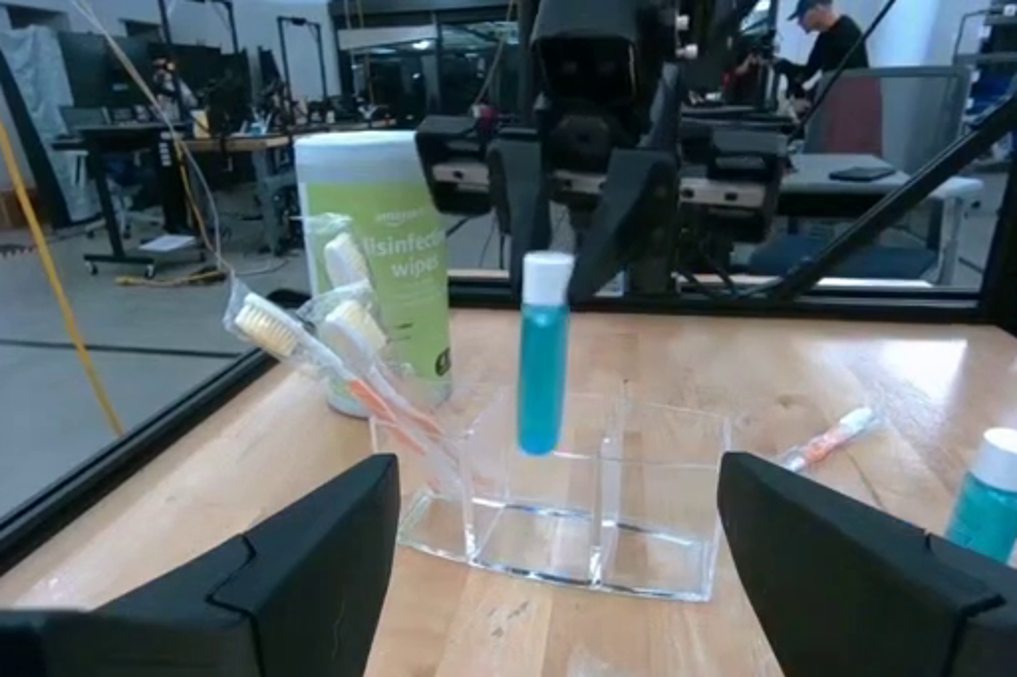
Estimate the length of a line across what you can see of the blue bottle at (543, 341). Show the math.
Physical size ~ 9.0 cm
Endpoints: (536, 455), (549, 253)
Size in the image = sqrt((549 - 536)**2 + (455 - 253)**2) = 202 px
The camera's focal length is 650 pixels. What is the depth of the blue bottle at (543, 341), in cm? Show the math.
Distance = focal length * physical size / size in the image = 650 * 9.0 / 202 = 29.0 cm
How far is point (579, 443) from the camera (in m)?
0.478
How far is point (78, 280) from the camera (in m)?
3.807
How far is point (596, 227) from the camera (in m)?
0.291
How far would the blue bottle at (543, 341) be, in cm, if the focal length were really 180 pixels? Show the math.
Distance = focal length * physical size / size in the image = 180 * 9.0 / 202 = 8.0 cm
